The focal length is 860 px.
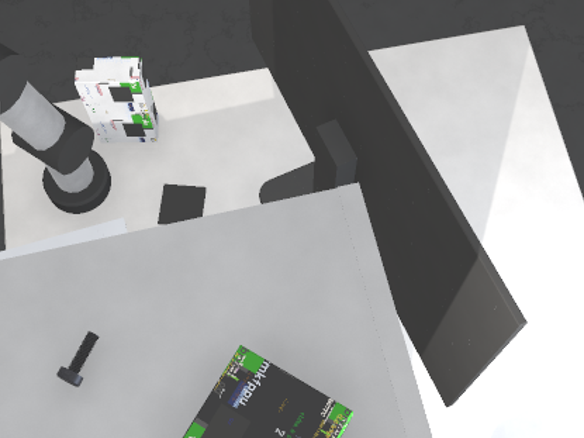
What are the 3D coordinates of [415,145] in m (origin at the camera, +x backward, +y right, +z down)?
(-0.775, 0.110, -0.065)

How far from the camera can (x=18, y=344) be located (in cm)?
51.0

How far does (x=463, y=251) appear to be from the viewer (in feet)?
2.506

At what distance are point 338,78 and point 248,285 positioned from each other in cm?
43.8

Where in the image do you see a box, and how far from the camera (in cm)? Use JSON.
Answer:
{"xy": [117, 99], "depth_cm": 117.0}

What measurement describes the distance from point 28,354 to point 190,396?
4.04 inches

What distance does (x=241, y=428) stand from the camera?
0.463 metres

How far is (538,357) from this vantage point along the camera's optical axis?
3.813ft

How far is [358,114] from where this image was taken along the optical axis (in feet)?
2.950

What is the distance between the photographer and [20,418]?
0.493m

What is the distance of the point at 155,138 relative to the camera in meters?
1.277

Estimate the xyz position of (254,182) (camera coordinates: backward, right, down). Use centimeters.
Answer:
(-126.2, -5.6, -5.4)

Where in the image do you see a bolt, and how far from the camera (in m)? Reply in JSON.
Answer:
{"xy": [78, 361], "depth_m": 0.496}

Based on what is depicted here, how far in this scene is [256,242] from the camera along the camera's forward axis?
1.758 ft

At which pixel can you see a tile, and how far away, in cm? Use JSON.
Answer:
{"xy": [180, 203], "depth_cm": 124.3}
